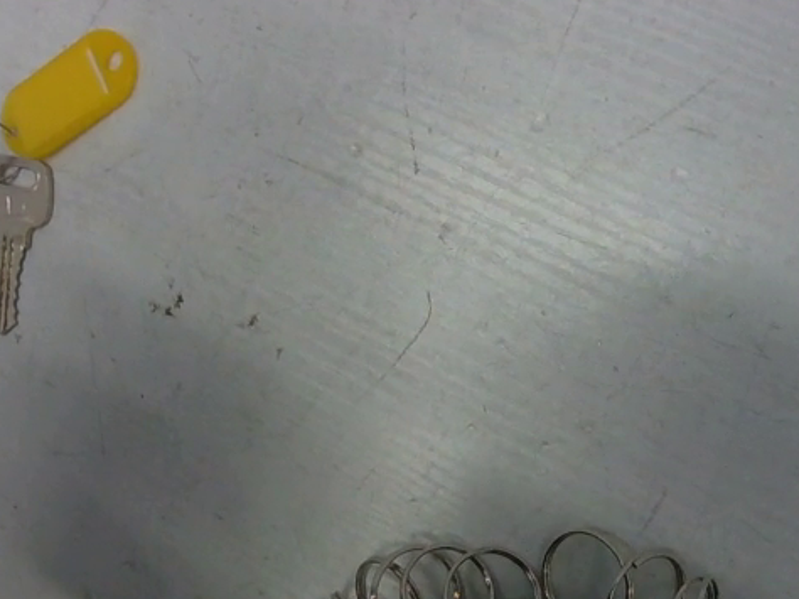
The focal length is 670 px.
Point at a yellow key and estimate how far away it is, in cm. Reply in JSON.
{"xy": [90, 78], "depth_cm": 17.0}
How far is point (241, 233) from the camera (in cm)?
16.3
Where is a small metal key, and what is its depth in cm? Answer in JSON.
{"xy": [19, 208], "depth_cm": 18.3}
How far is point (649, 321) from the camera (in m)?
0.138
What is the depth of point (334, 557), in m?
0.166
